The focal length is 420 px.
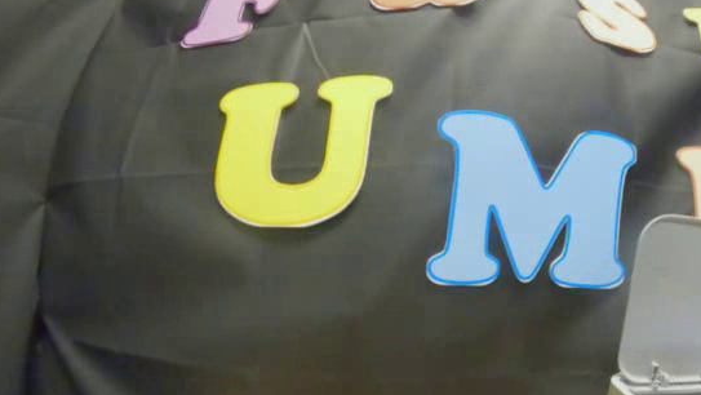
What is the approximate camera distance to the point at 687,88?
57.6cm

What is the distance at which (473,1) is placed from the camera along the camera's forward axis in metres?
0.720

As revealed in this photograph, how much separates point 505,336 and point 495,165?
1.055 ft

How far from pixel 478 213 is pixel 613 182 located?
0.242 metres

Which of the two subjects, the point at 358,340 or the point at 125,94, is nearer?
the point at 358,340

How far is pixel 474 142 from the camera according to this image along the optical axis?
0.654 metres

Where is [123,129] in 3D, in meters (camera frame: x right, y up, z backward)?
(-0.510, 0.201, -0.821)

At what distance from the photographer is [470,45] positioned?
27.61 inches

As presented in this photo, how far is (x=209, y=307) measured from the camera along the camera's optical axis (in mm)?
706

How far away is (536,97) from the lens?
656 millimetres

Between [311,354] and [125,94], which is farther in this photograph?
[125,94]

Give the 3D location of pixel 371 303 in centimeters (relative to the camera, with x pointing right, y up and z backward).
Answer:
(3.1, -19.7, -65.5)

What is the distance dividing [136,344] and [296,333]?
1.219ft

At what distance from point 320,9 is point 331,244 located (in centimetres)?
55.0

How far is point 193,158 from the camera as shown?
0.768m

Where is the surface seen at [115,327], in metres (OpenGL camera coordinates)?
(-0.519, -0.267, -0.747)

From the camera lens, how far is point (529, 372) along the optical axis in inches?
22.95

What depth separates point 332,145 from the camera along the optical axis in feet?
2.345

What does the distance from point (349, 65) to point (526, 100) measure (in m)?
0.323

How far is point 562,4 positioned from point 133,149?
92.0 cm

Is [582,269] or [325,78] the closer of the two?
[582,269]
